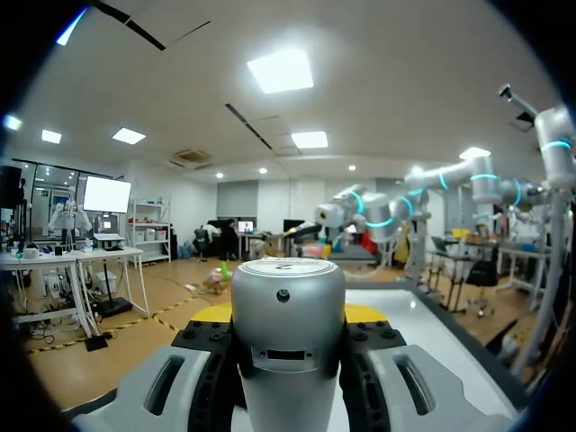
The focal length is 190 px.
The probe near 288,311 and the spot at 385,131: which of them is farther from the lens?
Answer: The spot at 385,131
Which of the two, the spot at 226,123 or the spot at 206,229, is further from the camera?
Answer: The spot at 206,229
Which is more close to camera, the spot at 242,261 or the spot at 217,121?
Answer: The spot at 217,121
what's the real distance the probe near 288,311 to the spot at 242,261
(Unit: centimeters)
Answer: Approx. 536 cm
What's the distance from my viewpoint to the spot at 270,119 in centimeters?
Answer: Approx. 259 cm
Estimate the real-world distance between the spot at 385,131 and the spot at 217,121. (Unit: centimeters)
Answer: Approx. 275 cm
